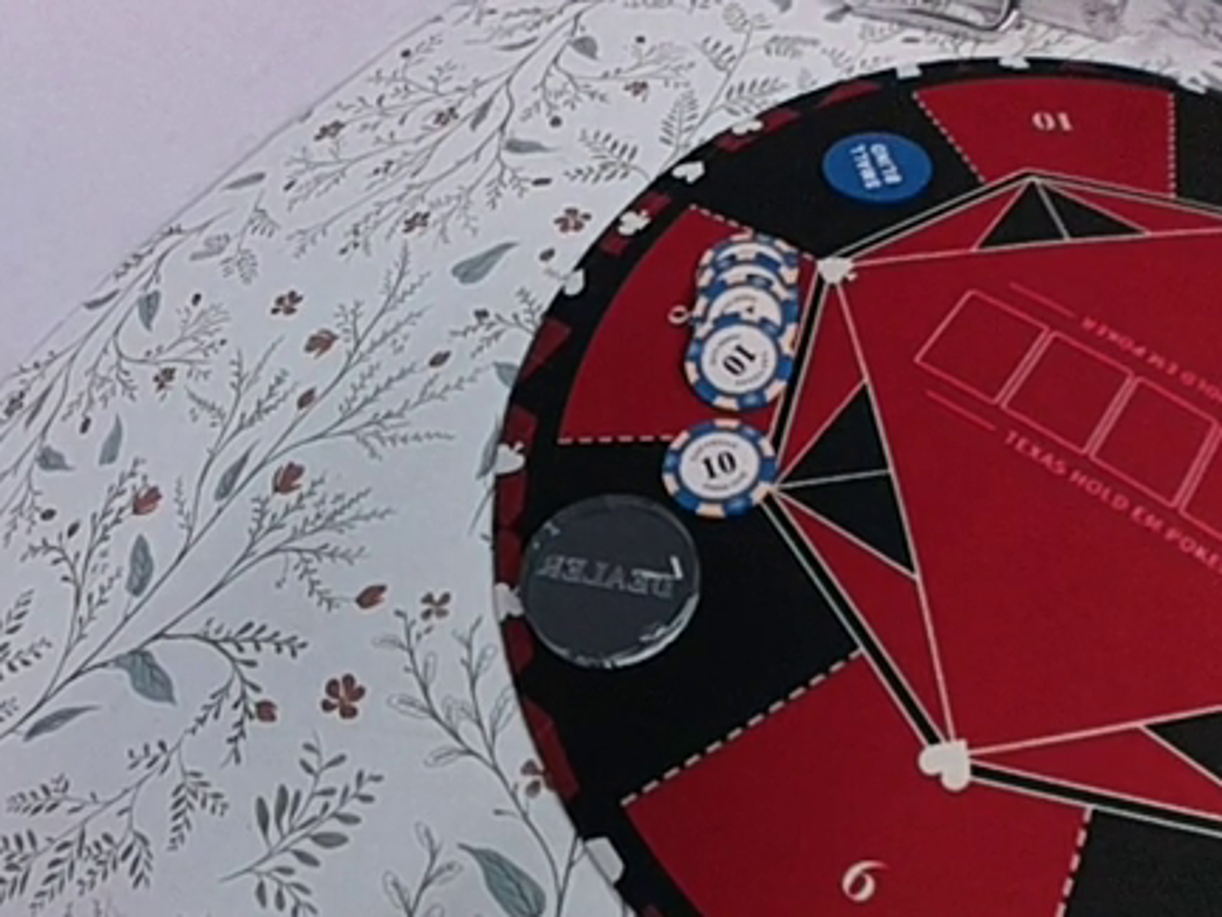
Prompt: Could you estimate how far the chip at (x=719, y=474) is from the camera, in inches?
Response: approx. 13.0 inches

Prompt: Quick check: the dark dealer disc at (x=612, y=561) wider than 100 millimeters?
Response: no

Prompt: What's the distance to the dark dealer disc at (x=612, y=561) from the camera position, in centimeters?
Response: approx. 31.8 centimeters

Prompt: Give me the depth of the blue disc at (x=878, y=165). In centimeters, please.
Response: approx. 38.3 centimeters

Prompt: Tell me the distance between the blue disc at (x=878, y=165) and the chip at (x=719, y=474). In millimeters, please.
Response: approx. 177 millimeters

